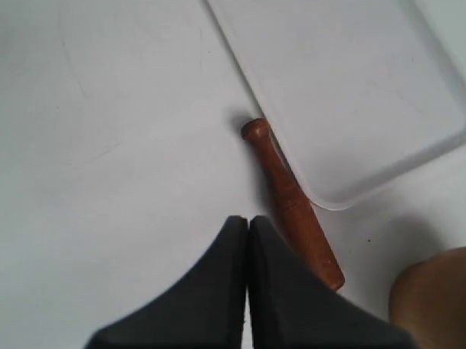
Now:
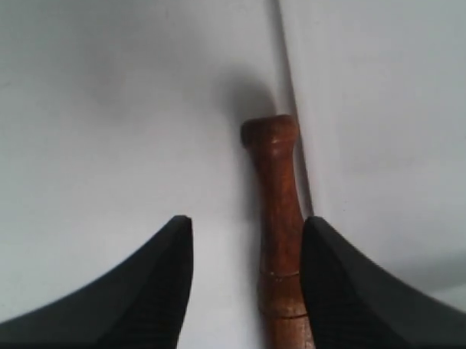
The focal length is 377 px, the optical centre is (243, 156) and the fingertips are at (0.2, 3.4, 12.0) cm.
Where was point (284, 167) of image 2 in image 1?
[266, 141]
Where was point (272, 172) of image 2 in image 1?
[261, 145]
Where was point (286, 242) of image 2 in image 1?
[278, 175]
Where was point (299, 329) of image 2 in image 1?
[296, 214]
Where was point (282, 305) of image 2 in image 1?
[285, 205]
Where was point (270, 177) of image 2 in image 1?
[260, 147]
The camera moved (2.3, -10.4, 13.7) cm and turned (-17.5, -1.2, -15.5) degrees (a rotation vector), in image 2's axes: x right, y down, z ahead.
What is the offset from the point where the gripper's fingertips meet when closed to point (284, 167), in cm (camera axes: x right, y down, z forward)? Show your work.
Match in image 1: (266, 141)
Lens distortion: small
With the camera's turn undone = (266, 141) rotated by (17.5, 1.2, 15.5) degrees = (295, 30)
Shift in y = 30 - 167 = -137 px
Pixels from centre = 30 - 156 = -126 px
Depth = (focal length * move down - pixels from centre * move ahead) / shift = (377 * (-10.4) - (-126) * 13.7) / (-137) = (-3920.8 - (-1726.2)) / (-137) = -2194.6 / (-137) = 16.0 cm
Right of the camera = (x - centre x) * depth / focal length = (284 - 243) * 16.0 / 377 = 1.7 cm
Down from the camera = (y - centre y) * depth / focal length = (167 - 156) * 16.0 / 377 = 0.5 cm
Offset = (right, down, depth) - fingertips = (1.7, 0.5, 16.0) - (0.2, 3.4, 12.0) = (1.5, -2.9, 4.0) cm
Would closing now pinch that exact spot? no
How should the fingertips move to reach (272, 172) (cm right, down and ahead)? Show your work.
Match in image 1: (261, 145)
Lens distortion: small
With the camera's turn undone = (261, 145) rotated by (17.5, 1.2, 15.5) degrees = (289, 33)
Shift in y = 33 - 172 = -139 px
Pixels from centre = 33 - 156 = -123 px
Depth = (focal length * move down - pixels from centre * move ahead) / shift = (377 * (-10.4) - (-123) * 13.7) / (-139) = (-3920.8 - (-1685.1)) / (-139) = -2235.7 / (-139) = 16.1 cm
Right of the camera = (x - centre x) * depth / focal length = (272 - 243) * 16.1 / 377 = 1.2 cm
Down from the camera = (y - centre y) * depth / focal length = (172 - 156) * 16.1 / 377 = 0.7 cm
Offset = (right, down, depth) - fingertips = (1.2, 0.7, 16.1) - (0.2, 3.4, 12.0) = (1.0, -2.7, 4.1) cm
Would closing now pinch that exact spot? no
